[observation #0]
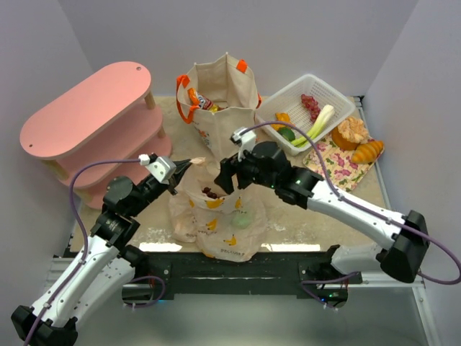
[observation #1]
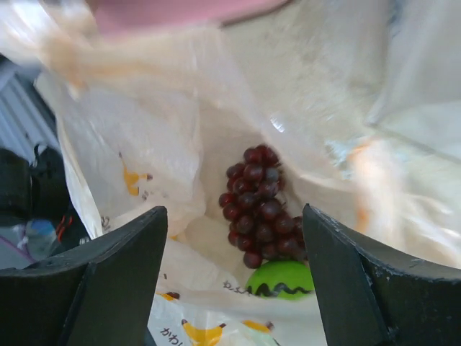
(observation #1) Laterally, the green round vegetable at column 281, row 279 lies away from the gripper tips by 4.3 centimeters to the right.
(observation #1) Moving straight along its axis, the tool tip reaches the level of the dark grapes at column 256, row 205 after 7.9 centimeters.
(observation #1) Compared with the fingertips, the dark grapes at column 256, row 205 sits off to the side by 2.2 centimeters to the right.
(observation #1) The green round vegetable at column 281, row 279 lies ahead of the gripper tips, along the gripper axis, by 1.3 centimeters.
